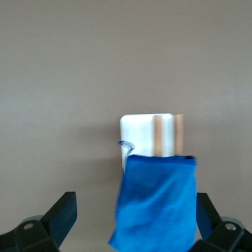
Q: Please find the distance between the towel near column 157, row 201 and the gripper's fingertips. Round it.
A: 11 centimetres
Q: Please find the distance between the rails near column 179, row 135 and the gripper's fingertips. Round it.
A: 29 centimetres
